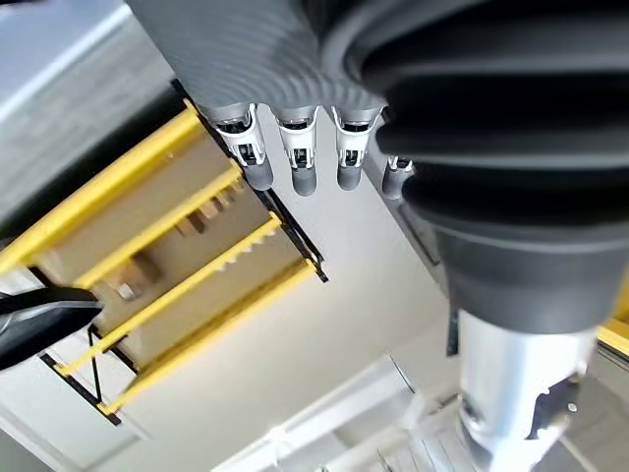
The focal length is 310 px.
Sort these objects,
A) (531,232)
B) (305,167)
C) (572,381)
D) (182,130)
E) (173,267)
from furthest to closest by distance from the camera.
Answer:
(173,267), (182,130), (305,167), (572,381), (531,232)

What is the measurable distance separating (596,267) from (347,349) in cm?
223.0

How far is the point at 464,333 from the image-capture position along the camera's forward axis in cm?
9.4

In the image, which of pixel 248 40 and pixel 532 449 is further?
pixel 532 449

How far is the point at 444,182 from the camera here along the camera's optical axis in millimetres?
73

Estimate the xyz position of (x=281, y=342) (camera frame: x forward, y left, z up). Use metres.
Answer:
(2.112, 0.275, -0.608)

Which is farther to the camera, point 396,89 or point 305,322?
point 305,322

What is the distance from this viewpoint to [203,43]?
0.078 metres

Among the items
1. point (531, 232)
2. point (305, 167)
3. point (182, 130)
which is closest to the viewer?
point (531, 232)

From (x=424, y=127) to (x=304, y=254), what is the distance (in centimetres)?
161.2

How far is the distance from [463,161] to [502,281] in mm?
31

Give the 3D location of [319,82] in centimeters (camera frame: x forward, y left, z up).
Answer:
(8.5, 0.1, 4.7)

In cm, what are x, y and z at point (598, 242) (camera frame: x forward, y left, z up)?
(5.7, -5.0, 0.2)

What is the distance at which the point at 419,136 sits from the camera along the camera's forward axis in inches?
2.56

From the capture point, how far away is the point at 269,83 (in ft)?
0.288

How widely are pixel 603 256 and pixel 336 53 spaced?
6.9 cm

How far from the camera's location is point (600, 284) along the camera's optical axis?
0.068 meters

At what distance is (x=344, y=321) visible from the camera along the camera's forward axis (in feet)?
6.949

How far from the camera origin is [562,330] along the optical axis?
7.5 cm

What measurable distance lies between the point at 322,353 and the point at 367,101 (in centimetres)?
220.9

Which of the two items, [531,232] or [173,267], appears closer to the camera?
[531,232]

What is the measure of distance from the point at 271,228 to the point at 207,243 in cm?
45.9

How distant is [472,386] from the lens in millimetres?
100
